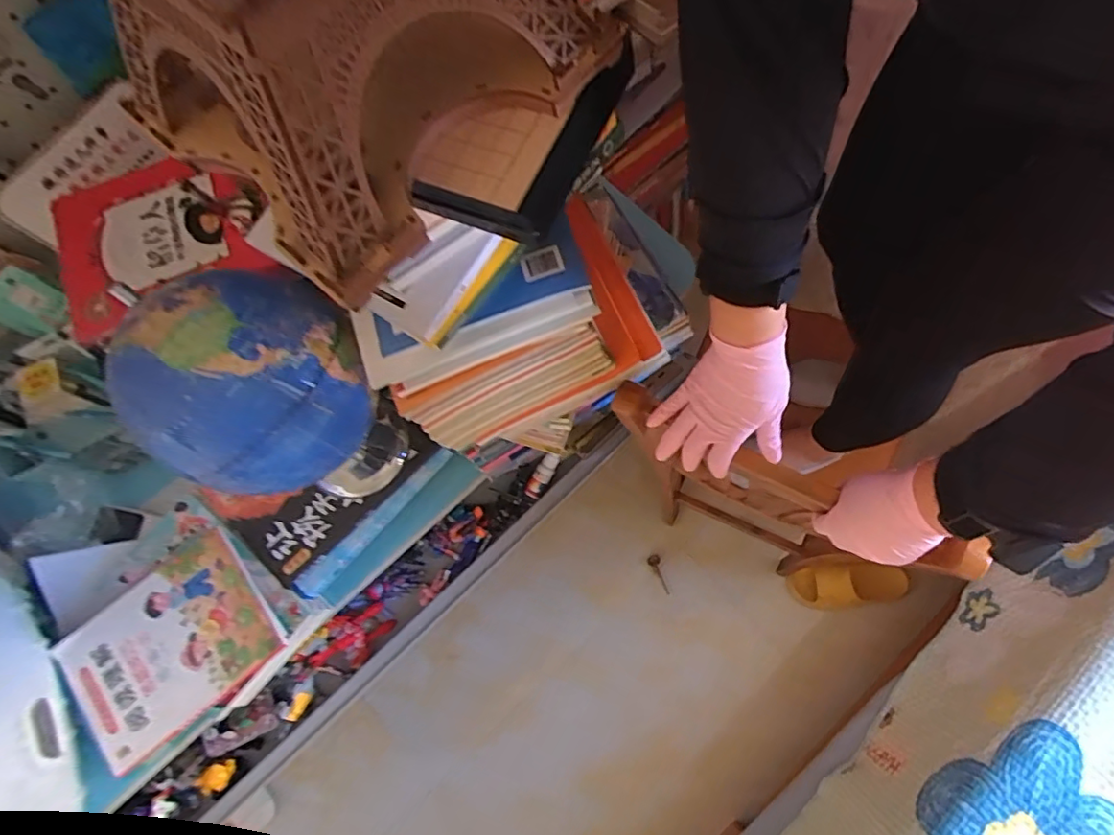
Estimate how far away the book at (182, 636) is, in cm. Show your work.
Endpoints: (80, 714), (252, 581)
Actual size ~ 22.6 cm
Apparent size = sqrt((252 - 80)**2 + (714 - 581)**2) = 217 px
Focal length ~ 560 px
Distance from the camera = focal length * actual size / apparent size = 560 * 22.6 / 217 = 58.3 cm
